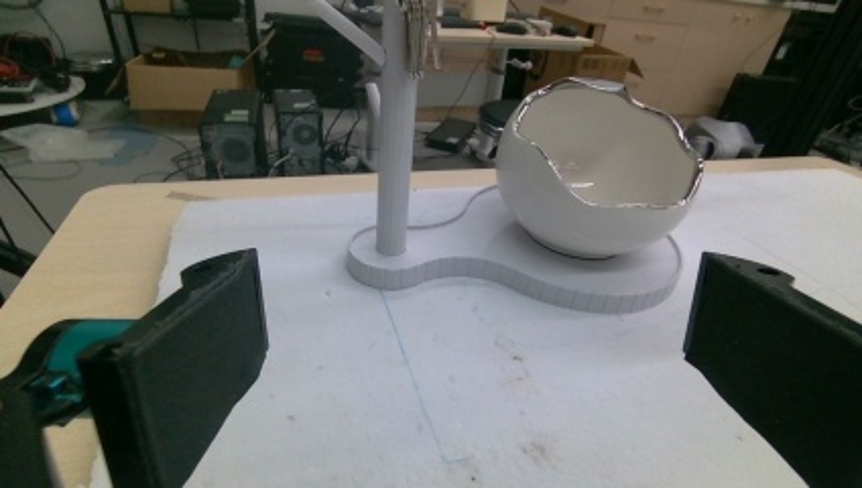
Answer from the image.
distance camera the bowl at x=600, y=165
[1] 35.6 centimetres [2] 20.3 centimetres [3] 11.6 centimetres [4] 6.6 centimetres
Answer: 1
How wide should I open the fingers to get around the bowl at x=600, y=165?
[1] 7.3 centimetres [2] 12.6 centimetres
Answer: 2
